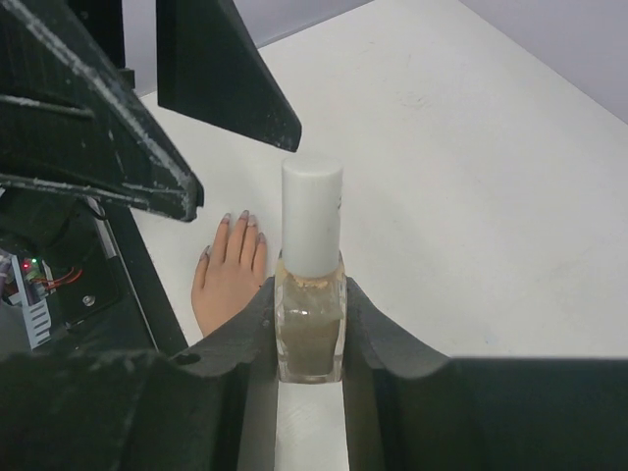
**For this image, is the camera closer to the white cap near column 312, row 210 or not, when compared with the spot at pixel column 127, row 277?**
Yes

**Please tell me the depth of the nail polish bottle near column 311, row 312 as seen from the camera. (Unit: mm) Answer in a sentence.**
The nail polish bottle near column 311, row 312 sits 108 mm from the camera.

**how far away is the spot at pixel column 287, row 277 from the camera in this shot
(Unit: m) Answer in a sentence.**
The estimated depth of the spot at pixel column 287, row 277 from the camera is 0.113 m.

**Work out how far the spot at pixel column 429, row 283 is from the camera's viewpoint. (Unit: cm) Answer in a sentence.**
The estimated depth of the spot at pixel column 429, row 283 from the camera is 47.3 cm.

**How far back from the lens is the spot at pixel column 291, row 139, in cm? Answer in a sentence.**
The distance from the camera to the spot at pixel column 291, row 139 is 17.8 cm.

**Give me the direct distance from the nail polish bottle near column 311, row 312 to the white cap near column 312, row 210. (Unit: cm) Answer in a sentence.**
The white cap near column 312, row 210 lies at a distance from the nail polish bottle near column 311, row 312 of about 2.9 cm.

